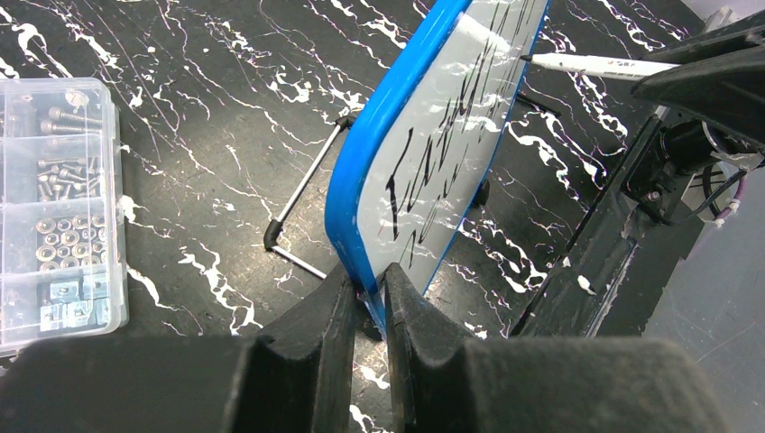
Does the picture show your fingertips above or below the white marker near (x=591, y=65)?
The fingertips appear below the white marker near (x=591, y=65) in the picture.

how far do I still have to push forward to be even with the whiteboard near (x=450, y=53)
The whiteboard near (x=450, y=53): 0.9 centimeters.

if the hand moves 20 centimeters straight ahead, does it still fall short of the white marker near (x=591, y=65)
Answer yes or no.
No.

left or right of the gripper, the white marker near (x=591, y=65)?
My answer: right.

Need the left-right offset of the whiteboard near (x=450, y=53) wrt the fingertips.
Close to 2.1 centimeters to the right.

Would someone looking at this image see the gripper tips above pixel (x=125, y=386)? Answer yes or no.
Yes.

